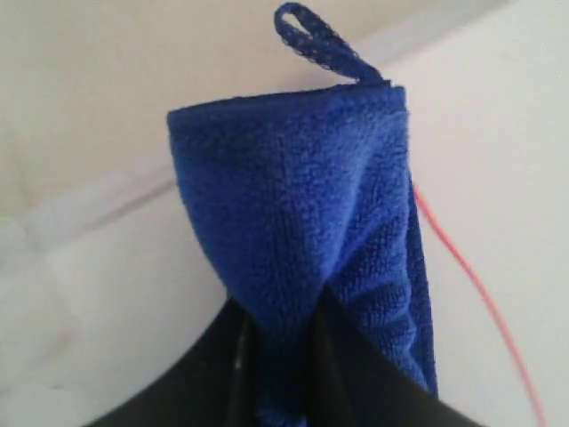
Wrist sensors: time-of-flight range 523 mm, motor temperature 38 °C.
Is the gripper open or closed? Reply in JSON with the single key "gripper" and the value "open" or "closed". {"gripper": "closed"}
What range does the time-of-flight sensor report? The time-of-flight sensor reports a range of 523 mm.
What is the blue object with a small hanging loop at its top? It is a cloth, such as a small towel.
If I drew a straight line from the cloth located at 293,223 to the spot at 115,301, how long would it be? Use a full sentence. The straight-line distance between the cloth located at 293,223 and the spot at 115,301 is 3.0 in.
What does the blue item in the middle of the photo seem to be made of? Soft, fuzzy fabric
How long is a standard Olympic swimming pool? 50 metres
